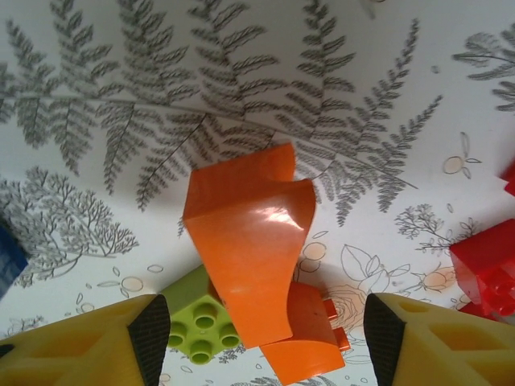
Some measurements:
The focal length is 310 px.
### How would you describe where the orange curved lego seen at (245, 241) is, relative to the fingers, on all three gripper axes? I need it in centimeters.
left 1 centimeter / up 2 centimeters / forward 1 centimeter

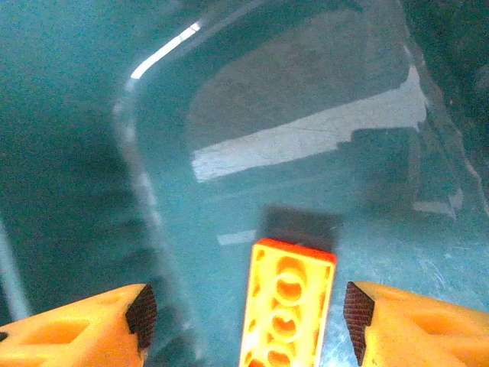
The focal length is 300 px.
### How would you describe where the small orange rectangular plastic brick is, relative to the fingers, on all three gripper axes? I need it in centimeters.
right 2 centimeters / down 2 centimeters / forward 2 centimeters

